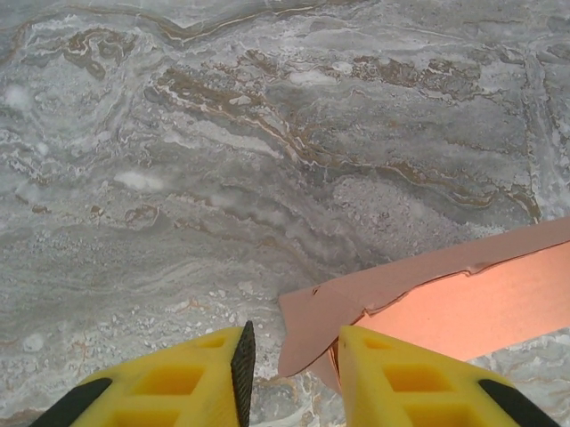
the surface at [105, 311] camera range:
211 mm.
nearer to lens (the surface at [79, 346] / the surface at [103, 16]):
The surface at [79, 346].
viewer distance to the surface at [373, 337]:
81 mm.
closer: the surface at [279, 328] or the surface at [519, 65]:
The surface at [279, 328].
